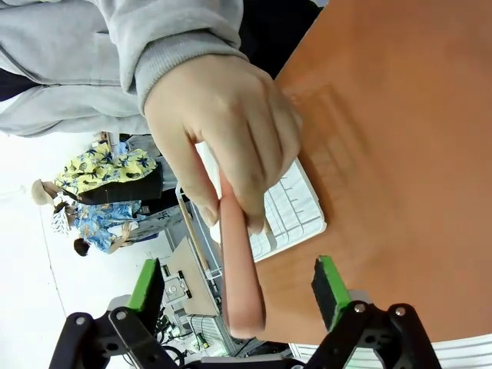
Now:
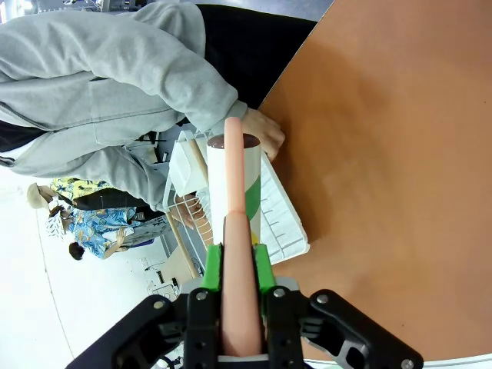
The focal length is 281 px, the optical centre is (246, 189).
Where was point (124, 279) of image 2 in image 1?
[130, 274]
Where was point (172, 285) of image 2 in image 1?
[178, 278]
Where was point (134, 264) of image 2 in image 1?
[139, 259]
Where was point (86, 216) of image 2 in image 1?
[91, 211]
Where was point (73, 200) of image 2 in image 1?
[78, 195]
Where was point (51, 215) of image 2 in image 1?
[55, 211]
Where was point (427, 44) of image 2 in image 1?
[430, 29]
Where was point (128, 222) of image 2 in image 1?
[133, 216]
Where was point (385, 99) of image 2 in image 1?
[391, 82]
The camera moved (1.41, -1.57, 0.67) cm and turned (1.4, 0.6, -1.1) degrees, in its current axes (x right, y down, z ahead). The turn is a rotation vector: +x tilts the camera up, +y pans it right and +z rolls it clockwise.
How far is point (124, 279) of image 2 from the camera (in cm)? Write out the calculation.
In image 1: (130, 274)
Lens distortion: too large to triangulate
Estimated depth ≈ 509.6 cm
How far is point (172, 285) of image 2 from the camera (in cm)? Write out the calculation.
In image 1: (178, 278)
Lens distortion: too large to triangulate
Estimated depth ≈ 238.2 cm
